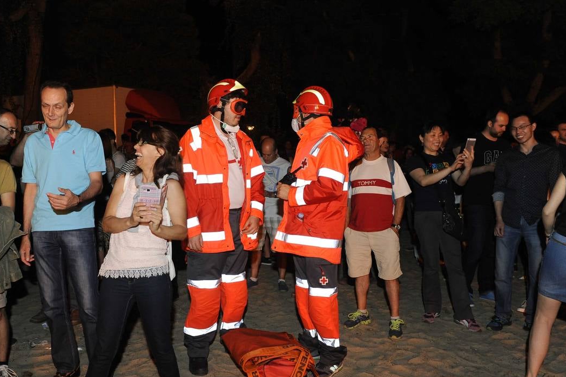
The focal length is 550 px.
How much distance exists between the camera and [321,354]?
4.61m

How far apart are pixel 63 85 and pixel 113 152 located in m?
3.68

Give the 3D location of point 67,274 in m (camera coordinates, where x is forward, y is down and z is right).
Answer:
(4.51, 0.71, -1.80)

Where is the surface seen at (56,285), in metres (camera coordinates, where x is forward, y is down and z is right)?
(4.13, 0.74, -1.73)

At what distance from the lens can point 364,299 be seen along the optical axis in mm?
5901

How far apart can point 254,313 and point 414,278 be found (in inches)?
117

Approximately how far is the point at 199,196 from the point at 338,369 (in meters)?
1.90

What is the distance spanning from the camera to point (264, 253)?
9.35 metres

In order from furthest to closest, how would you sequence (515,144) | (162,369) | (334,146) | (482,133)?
(515,144)
(482,133)
(334,146)
(162,369)

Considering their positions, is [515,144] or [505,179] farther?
[515,144]

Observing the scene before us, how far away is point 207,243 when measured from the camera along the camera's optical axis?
182 inches

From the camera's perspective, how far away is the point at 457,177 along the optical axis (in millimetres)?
6101

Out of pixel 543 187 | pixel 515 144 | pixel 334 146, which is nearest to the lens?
pixel 334 146

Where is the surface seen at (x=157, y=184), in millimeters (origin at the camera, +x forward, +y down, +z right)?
(3488, -26, -804)

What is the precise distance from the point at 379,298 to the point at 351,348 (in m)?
1.94

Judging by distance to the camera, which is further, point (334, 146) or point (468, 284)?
point (468, 284)

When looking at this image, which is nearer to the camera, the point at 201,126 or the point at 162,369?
the point at 162,369

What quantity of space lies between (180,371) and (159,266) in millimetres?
1725

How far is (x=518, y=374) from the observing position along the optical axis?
473 centimetres

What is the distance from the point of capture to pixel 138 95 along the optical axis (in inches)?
659

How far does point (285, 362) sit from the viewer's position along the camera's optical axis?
4.18 m

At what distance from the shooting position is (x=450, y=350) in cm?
528

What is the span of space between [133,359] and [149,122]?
12.2 metres
